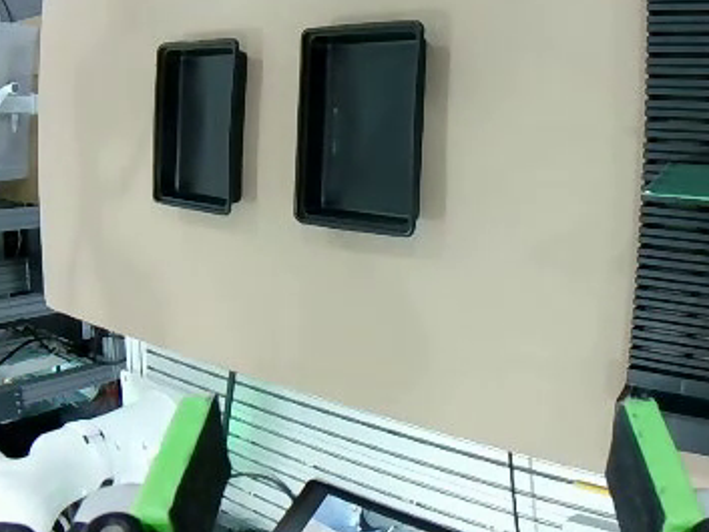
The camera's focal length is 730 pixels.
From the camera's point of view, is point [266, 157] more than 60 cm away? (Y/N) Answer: Y
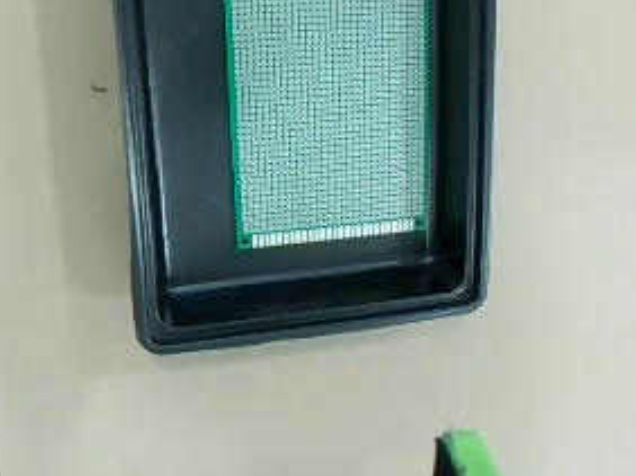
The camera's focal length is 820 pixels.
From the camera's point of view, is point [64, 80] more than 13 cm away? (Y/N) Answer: Y
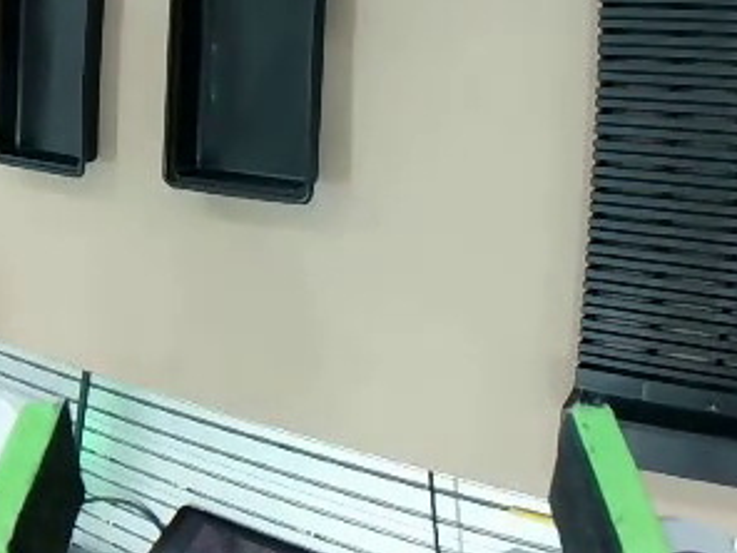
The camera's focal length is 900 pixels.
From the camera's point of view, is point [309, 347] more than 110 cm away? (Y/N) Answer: N
